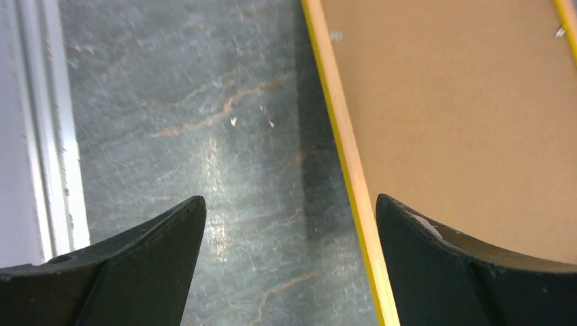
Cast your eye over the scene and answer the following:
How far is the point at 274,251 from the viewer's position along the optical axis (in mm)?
404

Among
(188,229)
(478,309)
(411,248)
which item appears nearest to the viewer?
(478,309)

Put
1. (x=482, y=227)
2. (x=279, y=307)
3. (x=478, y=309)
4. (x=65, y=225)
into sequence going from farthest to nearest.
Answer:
(x=279, y=307), (x=65, y=225), (x=482, y=227), (x=478, y=309)

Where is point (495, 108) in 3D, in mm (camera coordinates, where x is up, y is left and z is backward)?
(68, -248, -357)

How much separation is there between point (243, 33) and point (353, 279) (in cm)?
36.8

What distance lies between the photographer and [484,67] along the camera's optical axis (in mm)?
362

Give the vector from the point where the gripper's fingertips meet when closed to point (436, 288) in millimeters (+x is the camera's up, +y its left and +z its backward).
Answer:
(-18, -44, 63)

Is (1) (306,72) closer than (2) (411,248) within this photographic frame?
No

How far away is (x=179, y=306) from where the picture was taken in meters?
0.116

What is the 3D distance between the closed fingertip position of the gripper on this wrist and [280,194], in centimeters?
24.6

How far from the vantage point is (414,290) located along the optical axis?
0.101 metres

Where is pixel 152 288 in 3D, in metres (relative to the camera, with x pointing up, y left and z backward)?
(-0.039, 0.044, -0.092)

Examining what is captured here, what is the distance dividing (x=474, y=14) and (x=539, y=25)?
0.092 meters

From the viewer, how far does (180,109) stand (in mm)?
357

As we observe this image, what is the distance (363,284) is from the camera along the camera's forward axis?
43.5cm

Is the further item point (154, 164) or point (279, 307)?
point (279, 307)

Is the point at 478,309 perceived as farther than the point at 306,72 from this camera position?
No

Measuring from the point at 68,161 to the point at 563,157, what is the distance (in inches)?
23.64

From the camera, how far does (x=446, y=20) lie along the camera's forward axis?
0.363 metres

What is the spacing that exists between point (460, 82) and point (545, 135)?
12.6cm

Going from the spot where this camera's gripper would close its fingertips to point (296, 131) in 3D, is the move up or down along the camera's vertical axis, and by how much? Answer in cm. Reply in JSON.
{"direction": "up", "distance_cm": 6.1}

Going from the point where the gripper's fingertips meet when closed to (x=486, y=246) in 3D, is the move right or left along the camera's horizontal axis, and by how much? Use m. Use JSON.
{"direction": "right", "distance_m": 0.058}

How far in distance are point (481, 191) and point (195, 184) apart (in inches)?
13.62

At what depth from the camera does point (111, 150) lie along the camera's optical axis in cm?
35.1

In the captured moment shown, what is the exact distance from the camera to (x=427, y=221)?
10.4cm

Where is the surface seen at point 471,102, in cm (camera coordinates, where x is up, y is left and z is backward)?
(7.4, -21.7, -35.4)

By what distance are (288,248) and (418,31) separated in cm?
32.5
